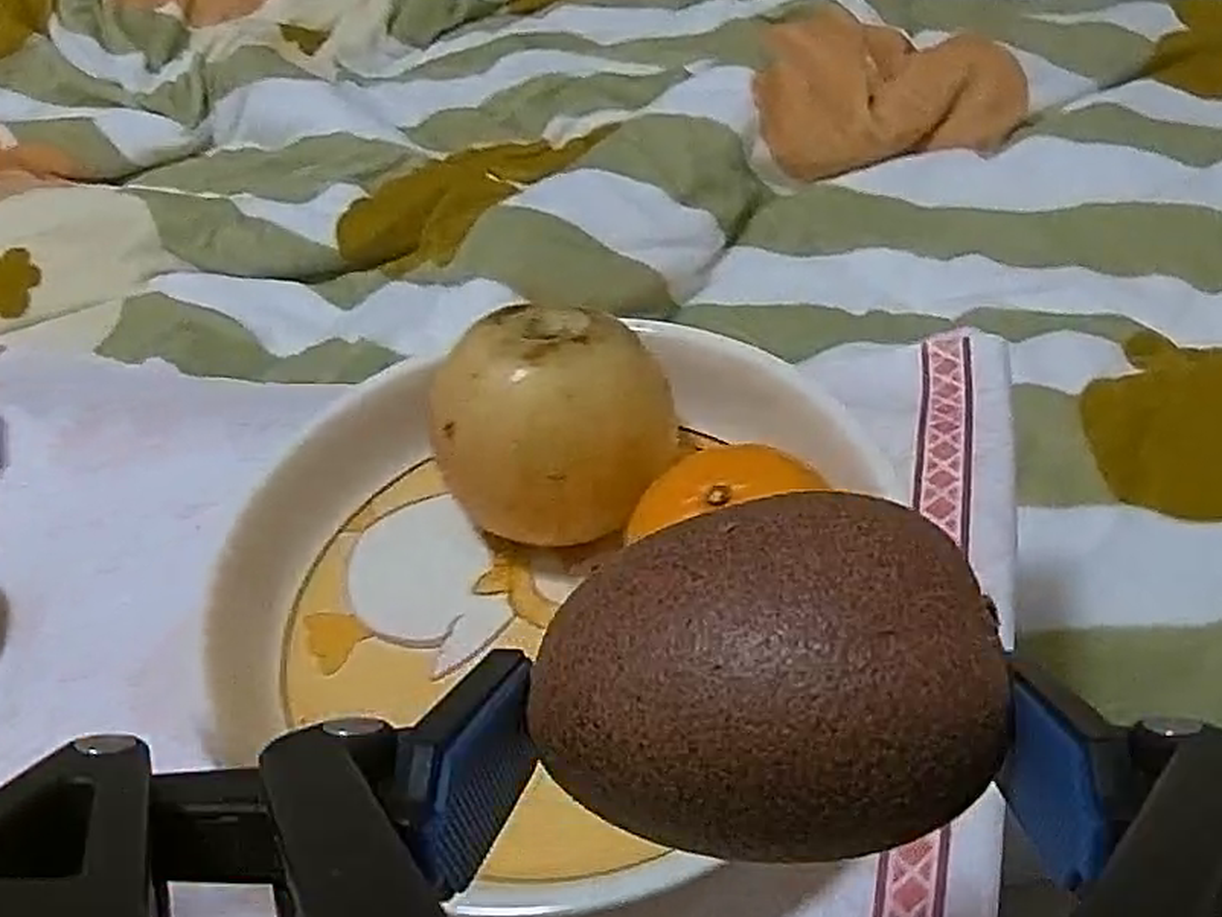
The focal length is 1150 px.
Which way does the yellow fruit at (556, 422) slide in the picture if it's pulled away from the brown kiwi, left or right?
=> left
When a scanner sweeps this picture from top to bottom, does it reach the yellow fruit at (556, 422) earlier than the brown kiwi?
=> yes
If I poke the left side of the brown kiwi, as seen in the image, does it move closer to the yellow fruit at (556, 422)?
=> no
Should a person facing the camera turn left to look at the pink cloth at (130, 503)?
=> no
Suppose the yellow fruit at (556, 422) and the brown kiwi traded spots. Would the yellow fruit at (556, 422) then be farther from the camera than the brown kiwi?
=> no
